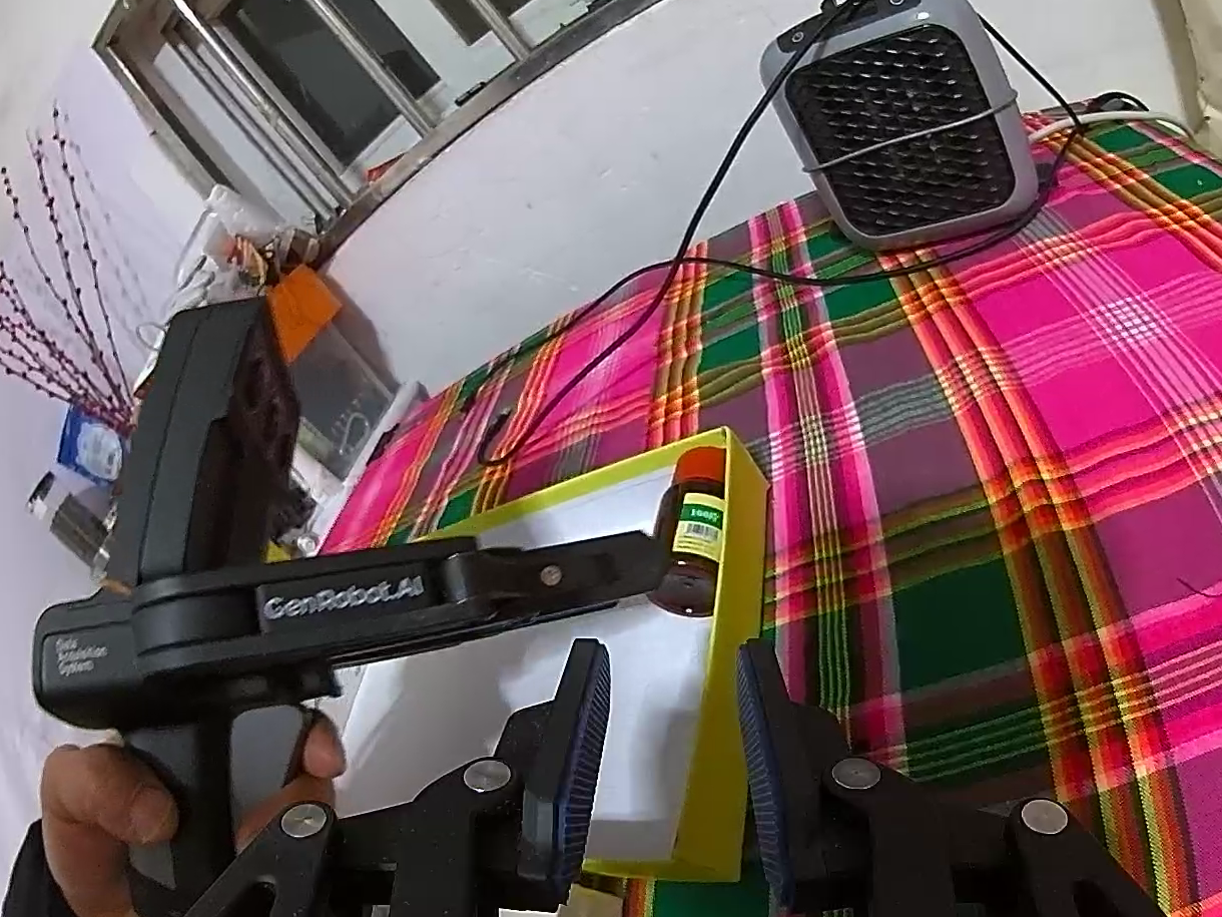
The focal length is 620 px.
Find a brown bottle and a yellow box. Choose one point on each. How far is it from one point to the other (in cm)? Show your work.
Brown bottle: at (691, 527), depth ≈ 19.8 cm
Yellow box: at (708, 844), depth ≈ 13.7 cm
Difference in the image plane ≈ 7.7 cm
Depth difference = 19.8 - 13.7 = 6.1 cm
Distance = √(difference in the image plane² + depth difference²) = √(7.7² + 6.1²) = 9.8 cm
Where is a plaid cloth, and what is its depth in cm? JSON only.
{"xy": [1131, 523], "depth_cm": 14.4}
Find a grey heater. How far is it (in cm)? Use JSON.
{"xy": [902, 120], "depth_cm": 24.0}
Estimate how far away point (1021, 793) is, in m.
0.120
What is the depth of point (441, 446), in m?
0.498
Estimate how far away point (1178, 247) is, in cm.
19.1
